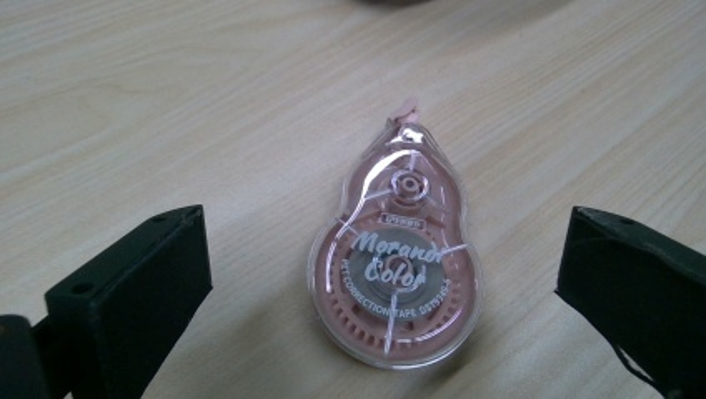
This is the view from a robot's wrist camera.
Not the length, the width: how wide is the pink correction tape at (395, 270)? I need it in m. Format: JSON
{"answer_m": 0.050}
